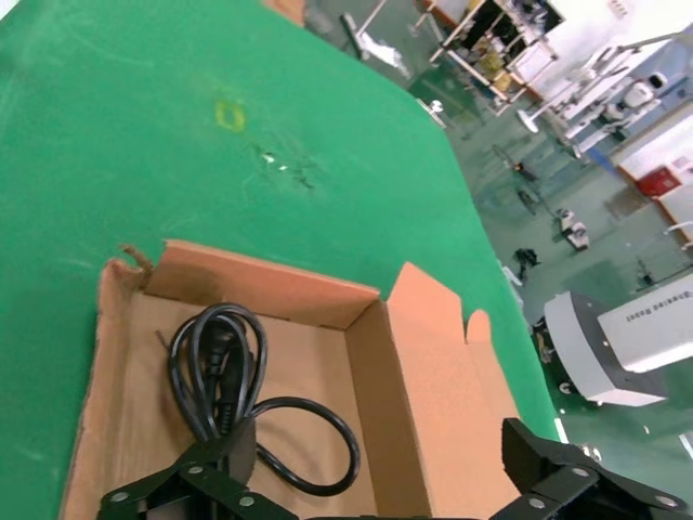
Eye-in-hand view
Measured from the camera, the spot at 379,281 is 0.46m away.
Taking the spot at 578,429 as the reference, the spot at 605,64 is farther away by 2.67m.
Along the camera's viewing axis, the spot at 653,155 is 5.66m out.
